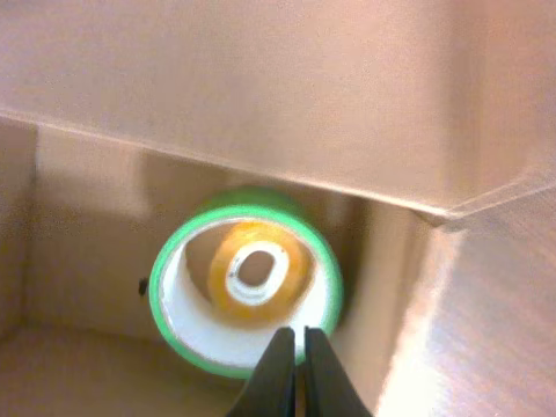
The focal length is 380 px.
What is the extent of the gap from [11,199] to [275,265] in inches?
5.77

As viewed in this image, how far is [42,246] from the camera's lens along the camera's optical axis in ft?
0.737

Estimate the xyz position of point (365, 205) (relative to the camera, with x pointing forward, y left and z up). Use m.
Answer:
(0.220, -0.052, 0.002)

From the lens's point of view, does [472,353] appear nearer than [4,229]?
No

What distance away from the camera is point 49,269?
22.8 centimetres

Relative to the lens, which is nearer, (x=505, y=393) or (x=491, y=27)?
(x=491, y=27)

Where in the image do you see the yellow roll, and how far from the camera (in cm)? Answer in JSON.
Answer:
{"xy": [219, 275], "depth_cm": 22.7}

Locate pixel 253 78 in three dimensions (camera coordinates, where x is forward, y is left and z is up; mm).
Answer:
(125, 8, 43)

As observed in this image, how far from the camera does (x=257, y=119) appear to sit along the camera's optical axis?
123 mm

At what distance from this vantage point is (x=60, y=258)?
8.93 inches

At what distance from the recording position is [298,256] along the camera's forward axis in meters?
0.224

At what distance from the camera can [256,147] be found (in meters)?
0.121

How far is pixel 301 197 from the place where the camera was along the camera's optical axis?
0.221 metres

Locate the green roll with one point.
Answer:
[195, 327]

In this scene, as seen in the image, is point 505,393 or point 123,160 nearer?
point 123,160

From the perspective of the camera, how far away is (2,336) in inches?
8.57

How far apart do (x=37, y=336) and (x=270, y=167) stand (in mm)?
194

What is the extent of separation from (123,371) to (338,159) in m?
0.177

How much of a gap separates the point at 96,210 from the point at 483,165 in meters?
0.230
